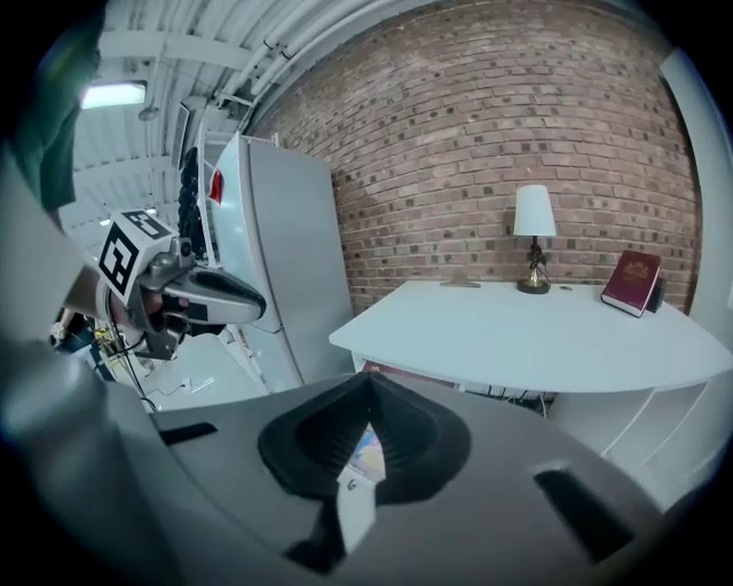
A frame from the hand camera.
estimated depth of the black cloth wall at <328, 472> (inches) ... No black cloth wall in view
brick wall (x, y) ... <458, 149>
